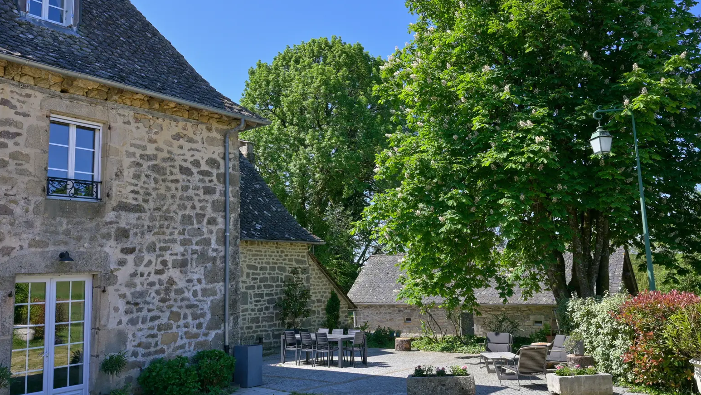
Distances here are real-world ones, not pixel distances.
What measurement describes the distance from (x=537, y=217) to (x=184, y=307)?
295 inches

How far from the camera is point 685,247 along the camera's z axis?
12.1m

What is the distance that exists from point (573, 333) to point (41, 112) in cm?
1018

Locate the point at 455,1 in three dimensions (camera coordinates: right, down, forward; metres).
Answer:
(2.46, -4.60, 13.06)

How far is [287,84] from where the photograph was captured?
27.8 meters

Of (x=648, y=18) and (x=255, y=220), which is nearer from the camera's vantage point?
(x=648, y=18)

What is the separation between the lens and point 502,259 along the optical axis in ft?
46.8

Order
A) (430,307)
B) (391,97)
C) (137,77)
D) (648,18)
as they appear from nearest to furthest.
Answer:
(137,77)
(648,18)
(391,97)
(430,307)

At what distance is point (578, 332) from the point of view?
1092 cm

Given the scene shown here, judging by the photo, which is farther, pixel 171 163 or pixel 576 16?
pixel 576 16

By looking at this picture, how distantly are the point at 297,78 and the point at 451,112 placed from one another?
1591 centimetres

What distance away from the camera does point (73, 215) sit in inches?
314

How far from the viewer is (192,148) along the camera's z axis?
9.74 metres

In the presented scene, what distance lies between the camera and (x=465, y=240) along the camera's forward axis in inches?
502

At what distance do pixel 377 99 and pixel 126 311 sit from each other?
20302mm

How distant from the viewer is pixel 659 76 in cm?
1069

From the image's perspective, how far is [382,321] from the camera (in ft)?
74.7

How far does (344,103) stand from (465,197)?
611 inches

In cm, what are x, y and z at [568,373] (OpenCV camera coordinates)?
(356, 288, 908)

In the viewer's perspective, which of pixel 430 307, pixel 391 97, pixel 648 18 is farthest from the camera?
pixel 430 307

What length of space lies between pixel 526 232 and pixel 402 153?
10.9 ft

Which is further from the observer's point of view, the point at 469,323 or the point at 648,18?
the point at 469,323

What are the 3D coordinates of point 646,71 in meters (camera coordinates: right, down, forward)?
(5.82, -2.47, 10.94)
